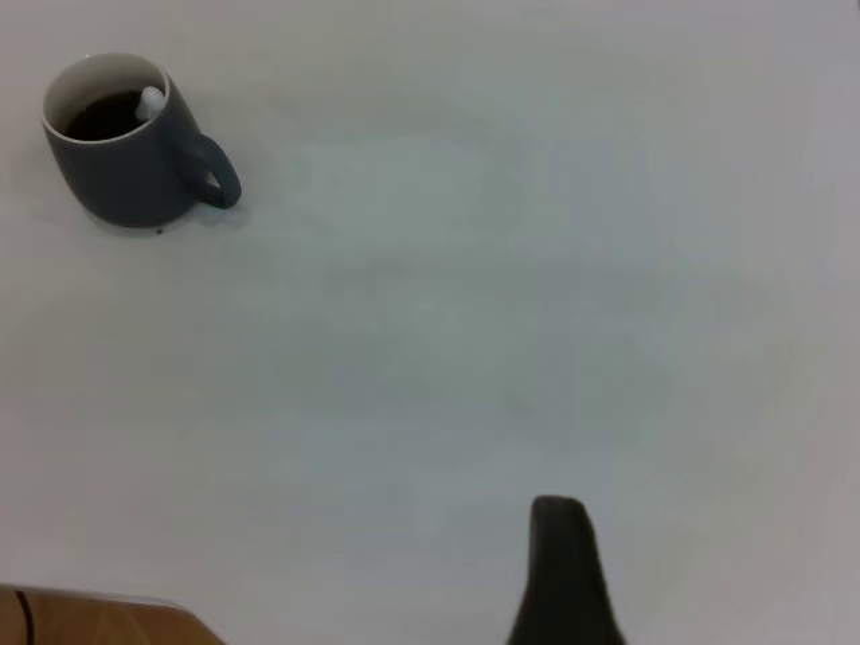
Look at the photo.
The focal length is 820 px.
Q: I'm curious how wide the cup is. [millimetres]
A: 95 mm.
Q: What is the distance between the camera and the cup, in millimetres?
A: 523 mm.
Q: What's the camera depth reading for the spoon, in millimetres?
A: 523 mm.
